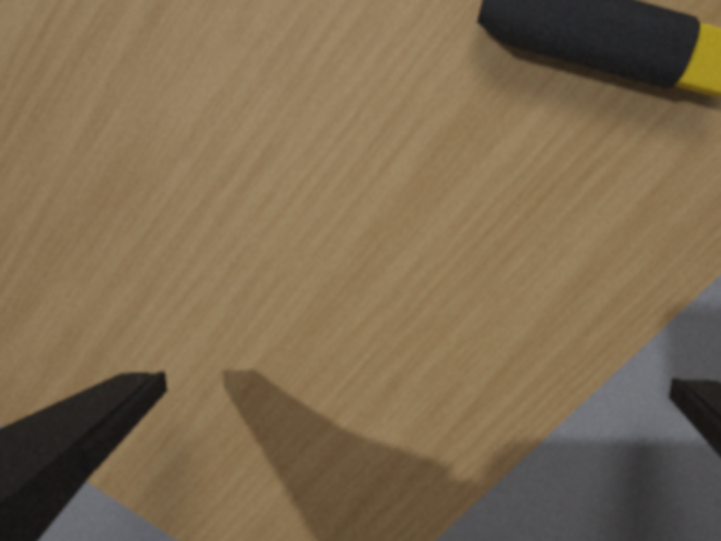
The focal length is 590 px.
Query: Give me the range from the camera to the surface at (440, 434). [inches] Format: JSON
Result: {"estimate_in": 5.8}
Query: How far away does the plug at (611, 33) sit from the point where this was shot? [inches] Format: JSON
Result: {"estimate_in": 4.2}
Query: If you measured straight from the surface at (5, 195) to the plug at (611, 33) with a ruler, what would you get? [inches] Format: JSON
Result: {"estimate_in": 5.3}
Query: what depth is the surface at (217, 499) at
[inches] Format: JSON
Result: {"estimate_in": 6.3}
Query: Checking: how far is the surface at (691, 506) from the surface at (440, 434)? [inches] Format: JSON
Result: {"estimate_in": 2.7}
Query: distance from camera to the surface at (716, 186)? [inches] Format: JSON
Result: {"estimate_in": 4.8}
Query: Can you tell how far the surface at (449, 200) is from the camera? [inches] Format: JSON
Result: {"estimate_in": 5.1}
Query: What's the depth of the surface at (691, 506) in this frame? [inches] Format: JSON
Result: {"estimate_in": 5.7}
